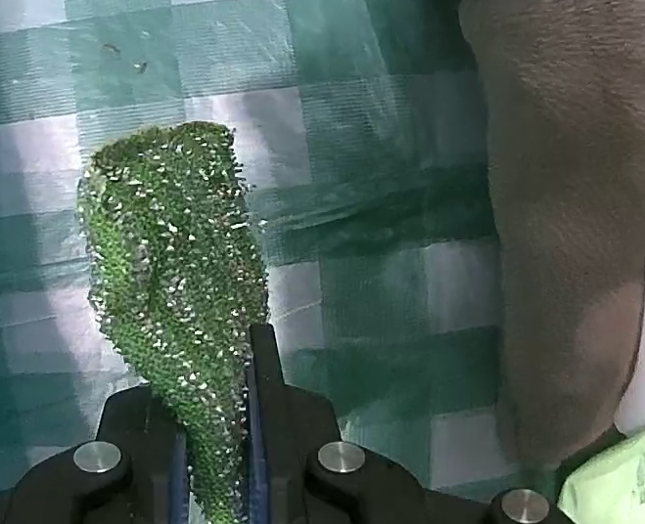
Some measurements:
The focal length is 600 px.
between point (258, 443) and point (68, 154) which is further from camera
point (68, 154)
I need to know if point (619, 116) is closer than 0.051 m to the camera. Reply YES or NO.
NO
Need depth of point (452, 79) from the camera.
0.181 m
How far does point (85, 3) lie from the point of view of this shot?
0.163 m
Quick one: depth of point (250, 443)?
0.093 m
